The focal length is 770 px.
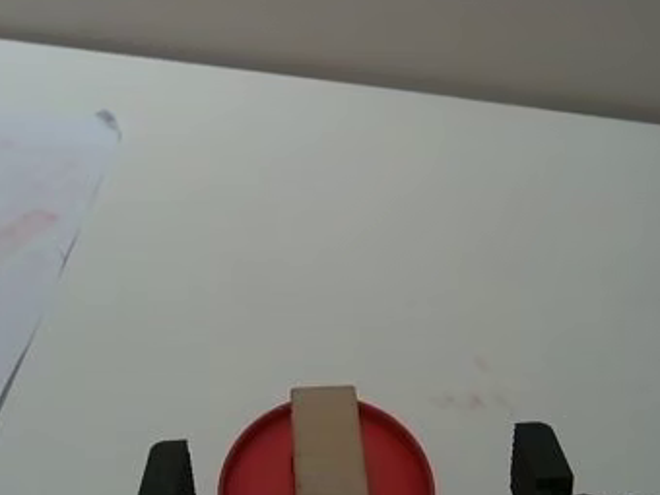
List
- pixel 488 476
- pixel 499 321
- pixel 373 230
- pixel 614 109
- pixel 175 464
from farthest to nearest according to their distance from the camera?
pixel 614 109
pixel 373 230
pixel 499 321
pixel 488 476
pixel 175 464

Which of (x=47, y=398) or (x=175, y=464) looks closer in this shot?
(x=175, y=464)

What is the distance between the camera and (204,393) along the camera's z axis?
0.843ft

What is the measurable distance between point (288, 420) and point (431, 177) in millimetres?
141

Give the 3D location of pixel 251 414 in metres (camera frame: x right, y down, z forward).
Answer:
(-0.026, 0.055, 0.251)

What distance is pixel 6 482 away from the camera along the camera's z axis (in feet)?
0.761

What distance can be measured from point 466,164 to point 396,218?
1.94 inches

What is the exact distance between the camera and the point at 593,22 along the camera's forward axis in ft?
1.135

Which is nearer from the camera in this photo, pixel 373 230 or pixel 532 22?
pixel 373 230

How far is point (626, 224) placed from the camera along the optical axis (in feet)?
1.039

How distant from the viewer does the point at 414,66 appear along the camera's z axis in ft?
1.253

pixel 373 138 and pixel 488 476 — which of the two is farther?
pixel 373 138

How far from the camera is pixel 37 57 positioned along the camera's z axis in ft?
1.311

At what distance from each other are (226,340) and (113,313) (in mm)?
44

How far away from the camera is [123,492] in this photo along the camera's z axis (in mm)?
231

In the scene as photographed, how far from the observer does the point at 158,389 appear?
0.844ft

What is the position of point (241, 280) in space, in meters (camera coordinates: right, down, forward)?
(-0.034, 0.013, 0.293)

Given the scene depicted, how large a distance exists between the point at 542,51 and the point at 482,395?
0.183 meters

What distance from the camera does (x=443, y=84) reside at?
38.6 cm

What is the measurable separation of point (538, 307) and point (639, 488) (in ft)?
0.247

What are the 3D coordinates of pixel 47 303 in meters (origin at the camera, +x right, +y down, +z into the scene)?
(-0.104, 0.021, 0.282)

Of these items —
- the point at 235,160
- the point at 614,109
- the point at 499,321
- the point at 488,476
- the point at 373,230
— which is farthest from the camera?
the point at 614,109

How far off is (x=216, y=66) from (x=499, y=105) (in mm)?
149
